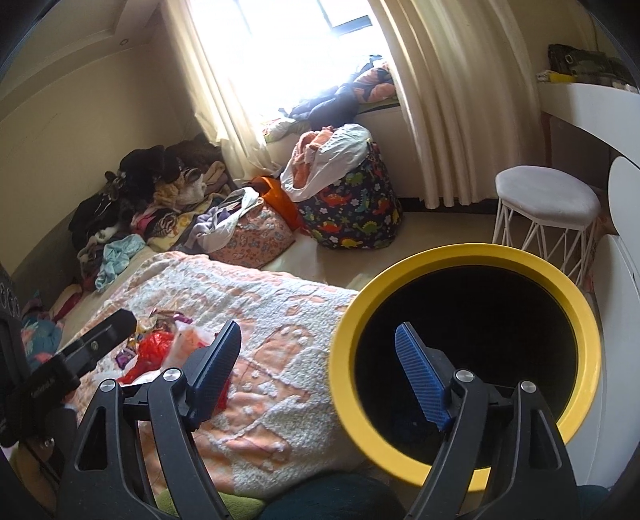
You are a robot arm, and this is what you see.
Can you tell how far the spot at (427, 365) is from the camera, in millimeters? 80 mm
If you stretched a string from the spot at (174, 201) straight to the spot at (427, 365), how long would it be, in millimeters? 1831 mm
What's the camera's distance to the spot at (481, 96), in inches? 27.6 in
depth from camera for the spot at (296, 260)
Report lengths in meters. 1.437 m
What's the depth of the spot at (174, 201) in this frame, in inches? 58.8 in
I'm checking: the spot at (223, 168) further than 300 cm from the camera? nope
